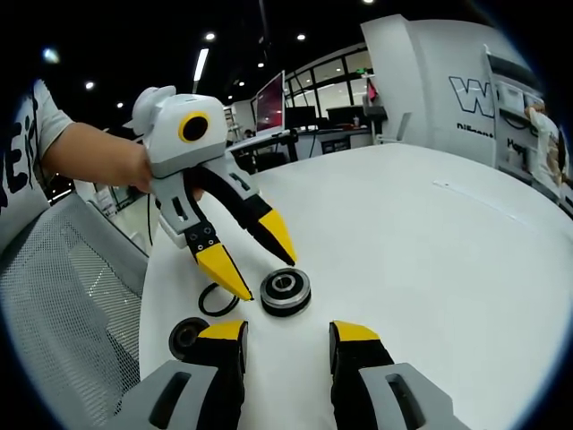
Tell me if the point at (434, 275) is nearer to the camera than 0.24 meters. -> Yes.
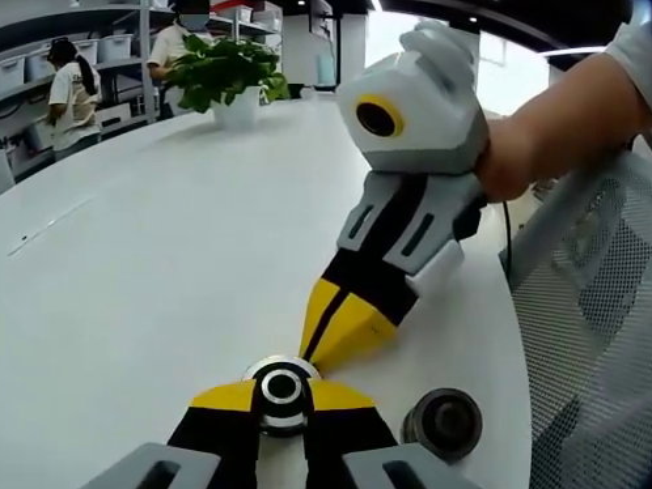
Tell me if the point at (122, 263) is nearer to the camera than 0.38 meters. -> Yes.
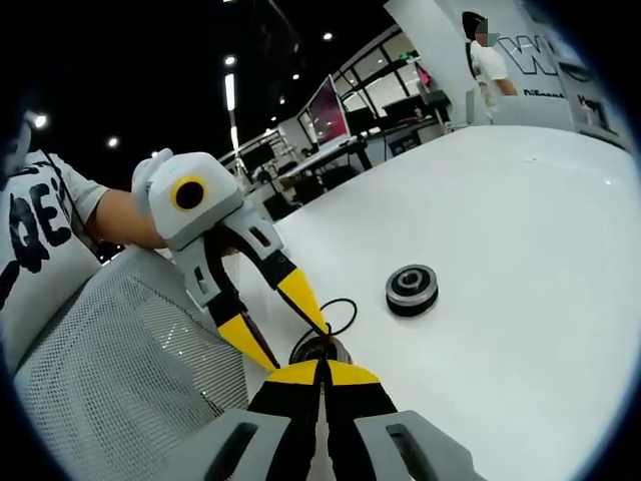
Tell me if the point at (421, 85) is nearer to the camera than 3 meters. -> Yes.
